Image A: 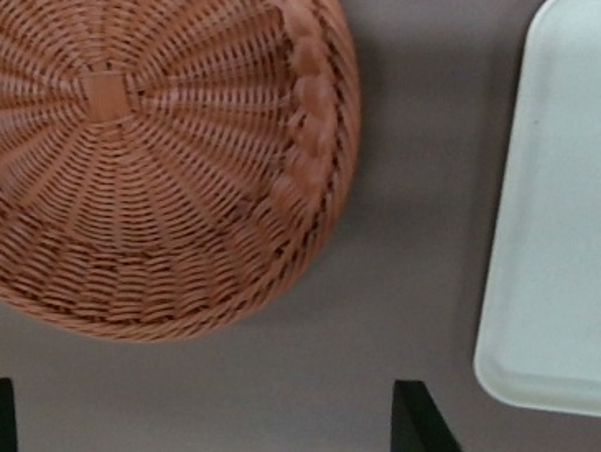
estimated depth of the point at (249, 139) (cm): 37.2
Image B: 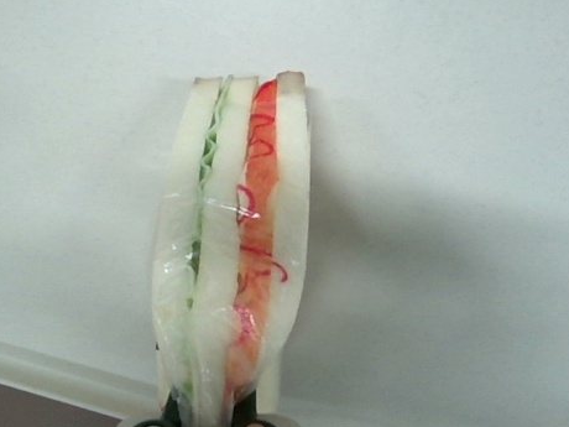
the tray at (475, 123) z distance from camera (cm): 20.9
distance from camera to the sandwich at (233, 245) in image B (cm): 14.7
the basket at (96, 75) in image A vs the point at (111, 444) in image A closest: basket at (96, 75) in image A
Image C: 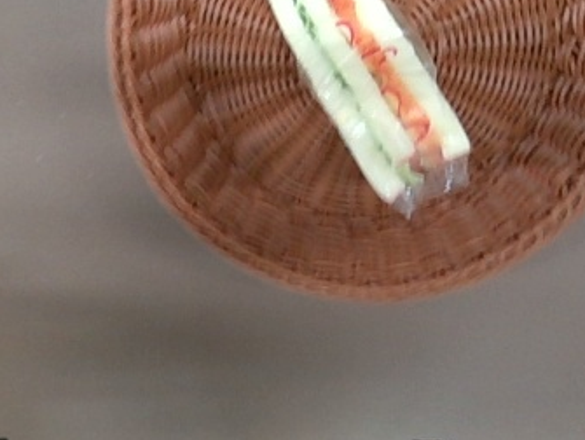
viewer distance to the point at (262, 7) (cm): 39.4
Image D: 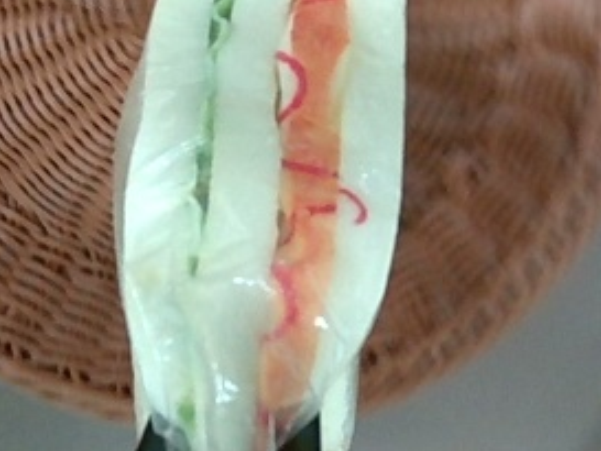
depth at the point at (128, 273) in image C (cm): 49.0
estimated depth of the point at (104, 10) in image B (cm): 20.8
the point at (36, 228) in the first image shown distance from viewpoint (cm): 41.7
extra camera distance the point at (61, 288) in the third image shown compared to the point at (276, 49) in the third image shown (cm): 9.5
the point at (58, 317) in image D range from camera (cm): 32.5
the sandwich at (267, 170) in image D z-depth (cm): 14.8
